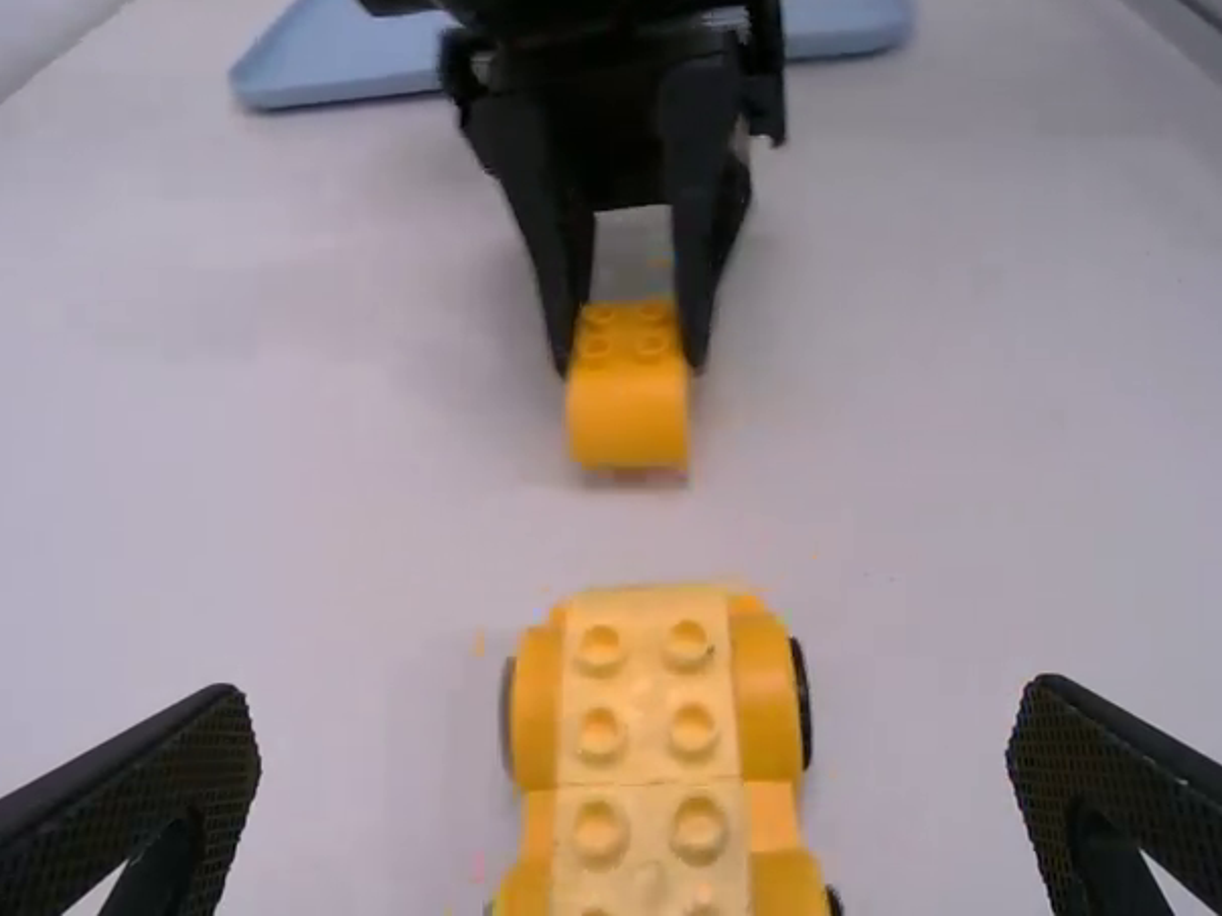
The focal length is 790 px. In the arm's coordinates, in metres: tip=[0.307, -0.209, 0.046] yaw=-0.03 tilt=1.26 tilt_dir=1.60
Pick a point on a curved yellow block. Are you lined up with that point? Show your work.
Curved yellow block: pixel (760, 643)
Spot straight below the gripper: (678, 843)
Error right in the image: about 0.017 m
Error up in the image: about 0.039 m
Image right, in the arm's axes = (cos(yaw), sin(yaw)) = (cos(-0.03), sin(-0.03)) = (1.000, -0.030)
Image up, in the arm's axes = (-sin(yaw), cos(yaw)) = (0.030, 1.000)
Move = error right * image right + error up * image up = 0.017 * (1.000, -0.030) + 0.039 * (0.030, 1.000) = (0.018, 0.038) m
Target = tip + move = (0.307, -0.209) + (0.018, 0.038) = (0.325, -0.171) m
Length of the move = sqrt(0.018^2 + 0.038^2) = 0.042 m
Lined up (within 0.02 m)? 0.042 >= 0.02, so no
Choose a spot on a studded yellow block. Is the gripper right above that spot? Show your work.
Studded yellow block: pixel (629, 373)
Spot straight below the gripper: (678, 843)
Error right in the image: about -0.010 m
Error up in the image: about 0.123 m
Image right, in the arm's axes = (cos(yaw), sin(yaw)) = (cos(-0.03), sin(-0.03)) = (1.000, -0.030)
Image up, in the arm's axes = (-sin(yaw), cos(yaw)) = (0.030, 1.000)
Move = error right * image right + error up * image up = -0.010 * (1.000, -0.030) + 0.123 * (0.030, 1.000) = (-0.006, 0.123) m
Target = tip + move = (0.307, -0.209) + (-0.006, 0.123) = (0.301, -0.086) m
Length of the move = sqrt((-0.006)^2 + 0.123^2) = 0.123 m
Lined up (within 0.02 m)? 0.123 >= 0.02, so no
